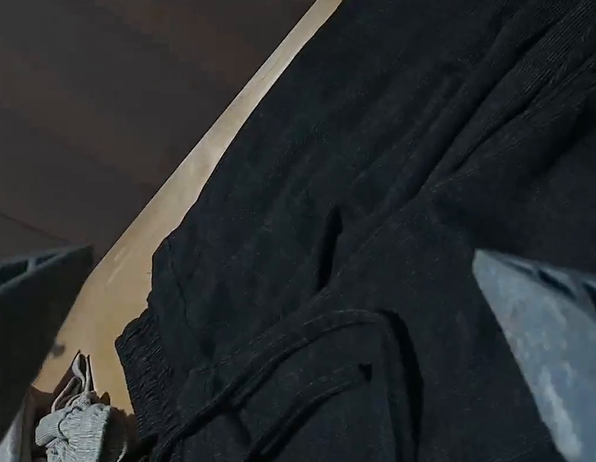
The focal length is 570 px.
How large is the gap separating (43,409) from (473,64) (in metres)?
0.442

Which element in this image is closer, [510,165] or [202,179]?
[510,165]

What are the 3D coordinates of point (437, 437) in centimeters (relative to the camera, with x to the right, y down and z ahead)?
(5.7, 8.5, 24.5)

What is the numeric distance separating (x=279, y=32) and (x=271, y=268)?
76.5 cm

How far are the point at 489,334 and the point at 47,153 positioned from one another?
1.008m

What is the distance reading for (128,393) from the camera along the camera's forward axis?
47.0 cm

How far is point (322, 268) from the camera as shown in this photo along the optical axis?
0.326 meters

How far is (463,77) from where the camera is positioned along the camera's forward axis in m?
0.296

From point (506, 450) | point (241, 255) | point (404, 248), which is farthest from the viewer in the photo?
point (241, 255)

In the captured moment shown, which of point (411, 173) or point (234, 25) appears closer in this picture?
point (411, 173)

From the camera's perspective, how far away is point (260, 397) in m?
0.324

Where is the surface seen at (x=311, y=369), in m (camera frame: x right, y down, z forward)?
(0.007, 0.072, 0.307)

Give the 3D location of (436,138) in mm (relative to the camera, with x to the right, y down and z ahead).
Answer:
(71, -45, 285)

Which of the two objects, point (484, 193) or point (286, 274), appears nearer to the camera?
point (484, 193)

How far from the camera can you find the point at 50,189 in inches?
43.90

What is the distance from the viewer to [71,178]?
111.2cm

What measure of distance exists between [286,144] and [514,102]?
0.588 feet

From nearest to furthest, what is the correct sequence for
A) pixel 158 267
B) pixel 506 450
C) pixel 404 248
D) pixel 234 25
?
pixel 506 450 → pixel 404 248 → pixel 158 267 → pixel 234 25

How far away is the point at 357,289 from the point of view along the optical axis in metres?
0.301

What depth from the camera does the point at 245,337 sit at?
1.187ft

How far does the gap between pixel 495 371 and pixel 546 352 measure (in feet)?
0.525

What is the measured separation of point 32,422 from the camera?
1.536 feet

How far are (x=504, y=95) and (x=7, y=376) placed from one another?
0.242 meters
